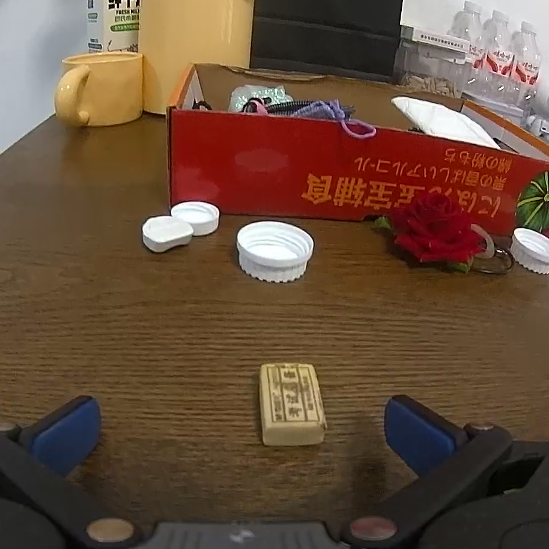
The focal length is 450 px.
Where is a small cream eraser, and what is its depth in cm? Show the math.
Location: (291, 403)
Edges: (260, 406), (321, 402)
Size in the image = √((321 − 260)² + (406 − 402)²) = 61 px
Real size ≈ 2.2 cm
Depth = focal length × real size ÷ size in the image = 450 × 2.2 ÷ 61 = 16.2 cm
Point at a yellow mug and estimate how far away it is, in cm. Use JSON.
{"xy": [101, 86], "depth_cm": 43.7}
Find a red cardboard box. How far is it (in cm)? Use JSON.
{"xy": [254, 165], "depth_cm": 27.3}
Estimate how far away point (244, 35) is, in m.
0.475
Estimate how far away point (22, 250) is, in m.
0.249
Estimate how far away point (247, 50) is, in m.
0.495
